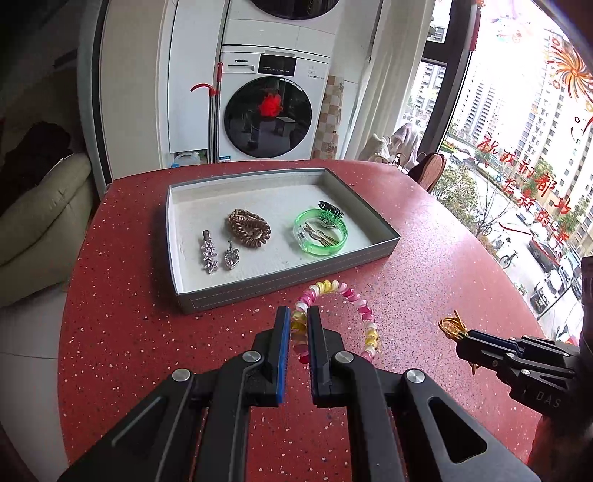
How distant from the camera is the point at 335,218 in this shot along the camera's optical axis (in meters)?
0.326

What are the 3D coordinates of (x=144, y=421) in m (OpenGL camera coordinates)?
(-0.047, -0.050, -0.043)

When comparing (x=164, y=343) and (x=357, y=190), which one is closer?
(x=164, y=343)

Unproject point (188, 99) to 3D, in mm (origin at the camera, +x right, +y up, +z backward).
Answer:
(-566, 789, -877)

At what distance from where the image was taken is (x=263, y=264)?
0.884 feet

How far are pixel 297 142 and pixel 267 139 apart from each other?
0.186m

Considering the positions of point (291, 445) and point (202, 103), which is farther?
point (202, 103)

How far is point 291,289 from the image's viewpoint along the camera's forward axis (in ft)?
0.834

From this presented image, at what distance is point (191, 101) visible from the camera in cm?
89.0

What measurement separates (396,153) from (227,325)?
99.1 centimetres

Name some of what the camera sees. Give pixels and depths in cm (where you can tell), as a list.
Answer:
- chair [430, 171]: 80.5 cm
- green bangle [321, 233]
- washing machine [269, 111]: 106.2 cm
- grey tray [208, 300]: 20.5 cm
- brown spiral tie [247, 228]
- sofa [37, 223]

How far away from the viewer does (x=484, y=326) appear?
0.253 m

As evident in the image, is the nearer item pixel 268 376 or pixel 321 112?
pixel 268 376

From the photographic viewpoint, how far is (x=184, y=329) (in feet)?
0.647

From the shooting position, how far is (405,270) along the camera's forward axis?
0.308 meters

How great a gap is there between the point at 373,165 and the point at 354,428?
0.636m

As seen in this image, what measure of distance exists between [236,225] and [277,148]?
1.133m

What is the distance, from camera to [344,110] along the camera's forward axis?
132.0 cm
